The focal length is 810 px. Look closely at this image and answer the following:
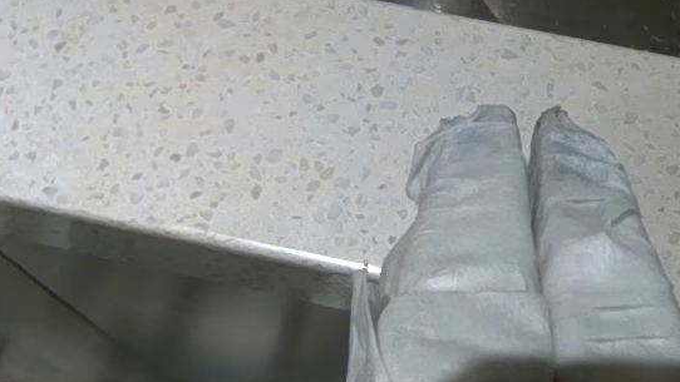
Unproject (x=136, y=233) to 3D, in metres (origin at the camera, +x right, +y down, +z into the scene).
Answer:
(-0.061, 0.013, 0.254)

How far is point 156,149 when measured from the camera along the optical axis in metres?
0.262

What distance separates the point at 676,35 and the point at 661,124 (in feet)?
1.001

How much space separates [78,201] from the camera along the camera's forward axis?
0.256 metres

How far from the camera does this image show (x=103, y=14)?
0.286 m

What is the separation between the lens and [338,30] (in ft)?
0.918

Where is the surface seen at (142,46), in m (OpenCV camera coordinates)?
(-0.065, -0.048, 0.280)

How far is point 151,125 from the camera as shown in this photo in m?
0.266

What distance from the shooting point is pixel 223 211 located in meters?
0.251

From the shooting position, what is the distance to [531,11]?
0.538m

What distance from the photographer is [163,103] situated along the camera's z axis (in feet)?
0.886

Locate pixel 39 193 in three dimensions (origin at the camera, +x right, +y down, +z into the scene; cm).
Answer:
(-9.0, 0.1, 25.8)

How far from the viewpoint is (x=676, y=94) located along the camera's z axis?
25.6 centimetres
